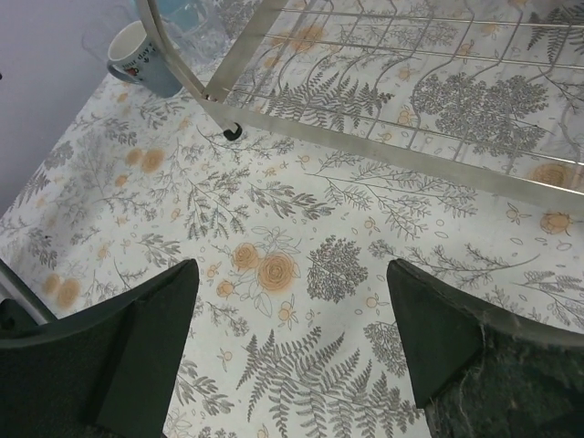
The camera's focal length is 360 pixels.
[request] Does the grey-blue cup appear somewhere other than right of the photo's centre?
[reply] yes
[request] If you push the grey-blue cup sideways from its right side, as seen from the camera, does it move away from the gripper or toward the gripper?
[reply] away from the gripper
